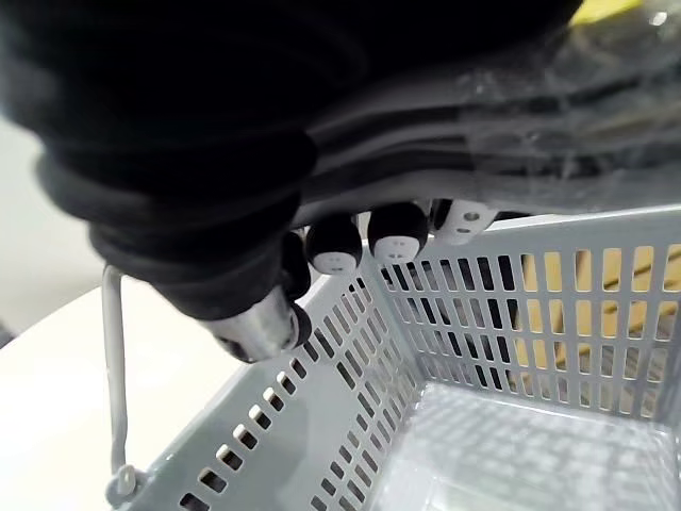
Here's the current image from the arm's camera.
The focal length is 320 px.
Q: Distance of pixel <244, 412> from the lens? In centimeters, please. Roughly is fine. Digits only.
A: 17
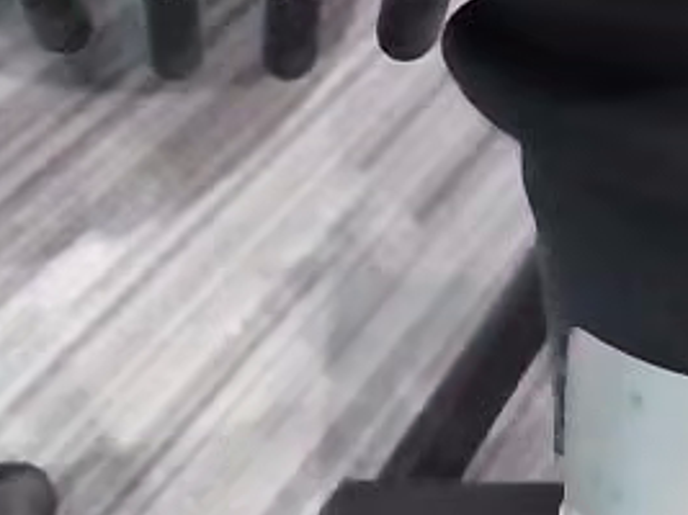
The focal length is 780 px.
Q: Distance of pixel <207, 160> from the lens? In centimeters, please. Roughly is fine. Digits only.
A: 62
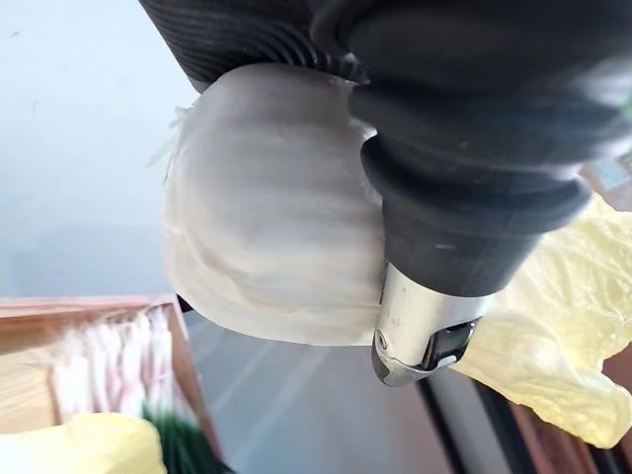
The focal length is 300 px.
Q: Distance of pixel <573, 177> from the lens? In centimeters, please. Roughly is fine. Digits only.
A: 6
